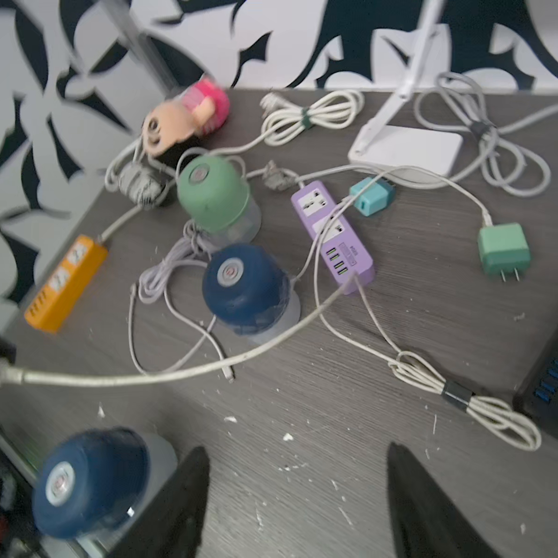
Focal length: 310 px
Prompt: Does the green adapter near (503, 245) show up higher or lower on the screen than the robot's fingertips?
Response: Higher.

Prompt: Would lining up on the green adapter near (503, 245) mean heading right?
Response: Yep.

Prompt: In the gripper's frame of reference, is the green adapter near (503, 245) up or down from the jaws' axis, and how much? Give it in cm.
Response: down: 2.7

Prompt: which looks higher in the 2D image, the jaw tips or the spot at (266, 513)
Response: The jaw tips.

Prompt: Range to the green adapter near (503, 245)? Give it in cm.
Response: 32.9

